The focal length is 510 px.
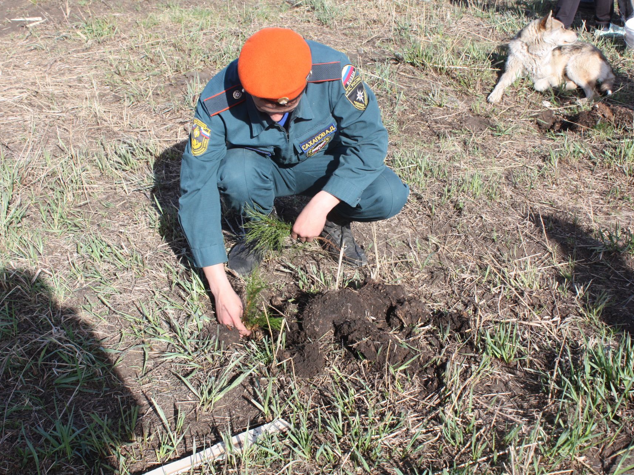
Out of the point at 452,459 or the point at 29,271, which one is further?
the point at 29,271

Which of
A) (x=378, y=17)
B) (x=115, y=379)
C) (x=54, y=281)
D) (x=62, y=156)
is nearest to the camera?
(x=115, y=379)

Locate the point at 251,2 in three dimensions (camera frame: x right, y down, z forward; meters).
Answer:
(-0.70, -2.53, 5.53)

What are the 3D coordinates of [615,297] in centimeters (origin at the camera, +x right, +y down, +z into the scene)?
(138, 28, 233)

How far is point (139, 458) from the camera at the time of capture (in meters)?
1.81

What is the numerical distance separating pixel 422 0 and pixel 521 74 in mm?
2062

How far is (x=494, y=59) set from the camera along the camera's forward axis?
4.58 m

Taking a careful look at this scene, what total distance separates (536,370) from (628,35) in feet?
13.3

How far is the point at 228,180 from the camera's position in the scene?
2254 mm

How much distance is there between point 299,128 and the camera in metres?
2.22

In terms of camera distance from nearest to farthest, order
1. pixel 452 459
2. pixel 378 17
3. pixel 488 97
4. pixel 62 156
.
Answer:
pixel 452 459, pixel 62 156, pixel 488 97, pixel 378 17

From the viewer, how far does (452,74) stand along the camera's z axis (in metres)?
4.31

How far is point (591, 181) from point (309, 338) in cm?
220

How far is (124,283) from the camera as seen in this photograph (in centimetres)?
248

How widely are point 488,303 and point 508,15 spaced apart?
13.7 ft

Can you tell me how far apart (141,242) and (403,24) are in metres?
3.62

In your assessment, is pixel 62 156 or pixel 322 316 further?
pixel 62 156

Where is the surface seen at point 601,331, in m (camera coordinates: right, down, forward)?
(1.21, 0.40, 2.13)

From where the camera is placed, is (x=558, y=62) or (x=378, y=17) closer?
(x=558, y=62)

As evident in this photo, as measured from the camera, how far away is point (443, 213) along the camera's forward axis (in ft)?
9.66

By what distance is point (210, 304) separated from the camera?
2.36 metres

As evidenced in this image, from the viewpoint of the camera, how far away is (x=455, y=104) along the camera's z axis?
4.01 m

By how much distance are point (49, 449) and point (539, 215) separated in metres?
2.60
